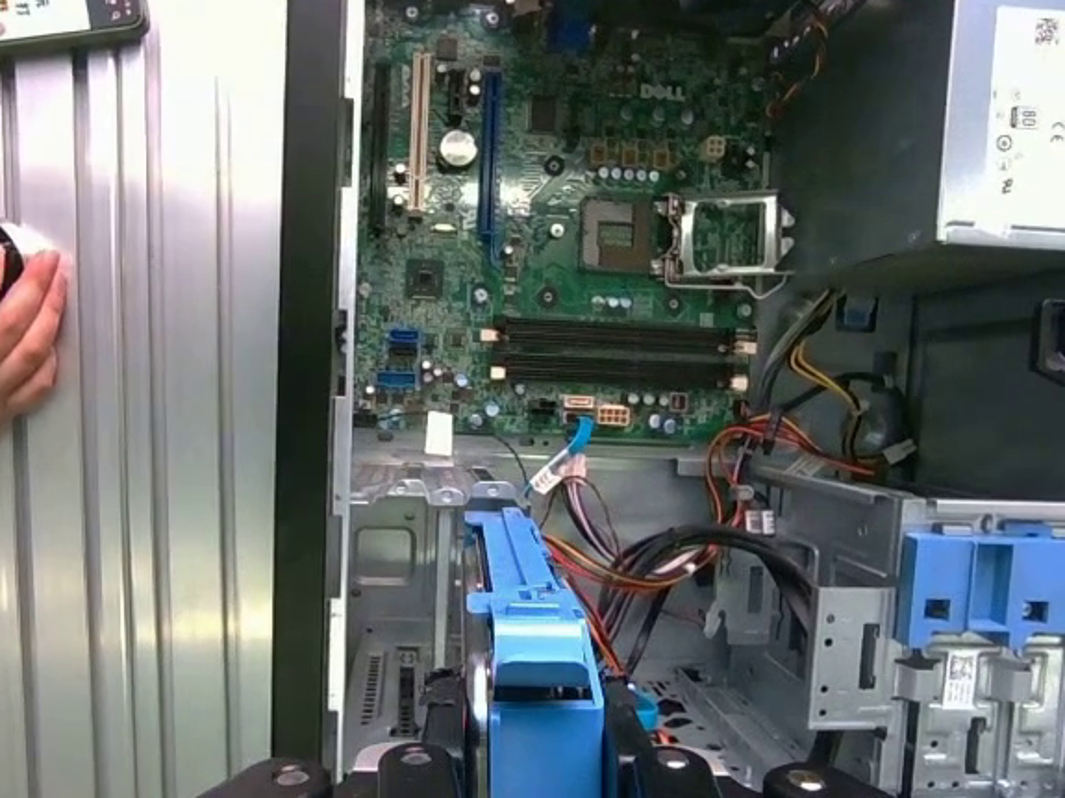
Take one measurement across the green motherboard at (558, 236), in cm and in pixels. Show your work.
Physical span ≈ 21.8 cm
Opposite edges: (548, 433), (568, 52)
Apparent span = √((568 − 548)² + (433 − 52)²) = 382 px
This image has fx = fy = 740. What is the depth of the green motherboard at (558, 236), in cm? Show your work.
Depth = focal length × physical span ÷ apparent span = 740 × 21.8 ÷ 382 = 42.2 cm
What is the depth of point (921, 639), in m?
0.29
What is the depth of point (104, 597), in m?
0.43
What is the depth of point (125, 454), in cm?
43.0
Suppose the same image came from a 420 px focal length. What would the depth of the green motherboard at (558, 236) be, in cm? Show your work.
Depth = focal length × physical span ÷ apparent span = 420 × 21.8 ÷ 382 = 24.0 cm
